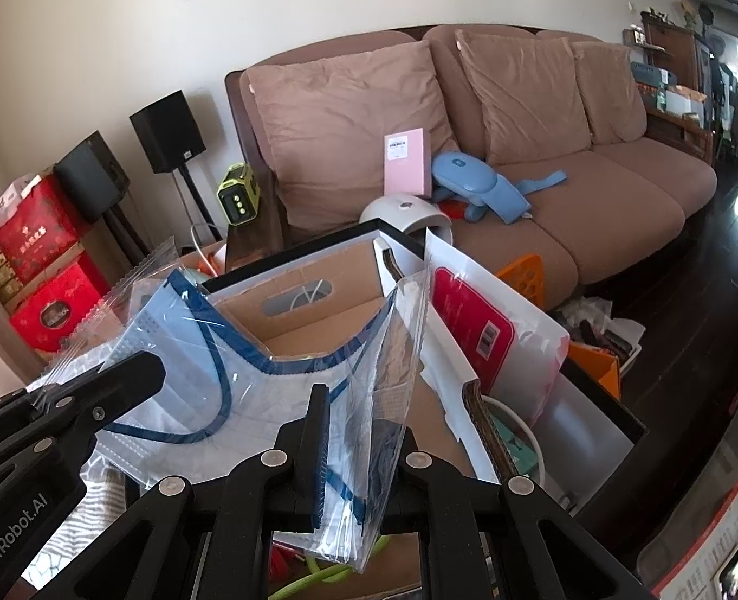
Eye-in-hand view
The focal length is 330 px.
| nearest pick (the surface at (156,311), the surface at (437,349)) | The surface at (156,311). |
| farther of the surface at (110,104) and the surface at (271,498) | The surface at (110,104). |
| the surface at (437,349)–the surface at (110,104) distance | 128.8 cm. |
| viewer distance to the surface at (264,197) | 69.1 cm. |
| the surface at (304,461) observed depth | 7.6 cm. |
